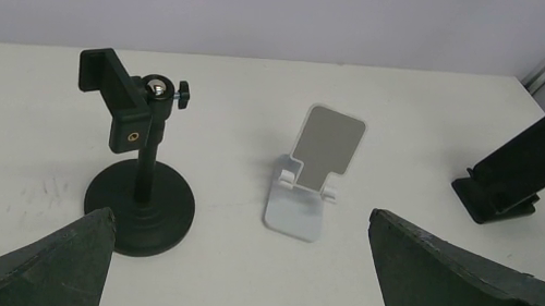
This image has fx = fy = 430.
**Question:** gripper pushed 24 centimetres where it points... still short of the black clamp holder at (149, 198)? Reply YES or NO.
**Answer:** NO

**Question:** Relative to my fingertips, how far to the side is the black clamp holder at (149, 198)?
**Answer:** 9.5 centimetres to the left.

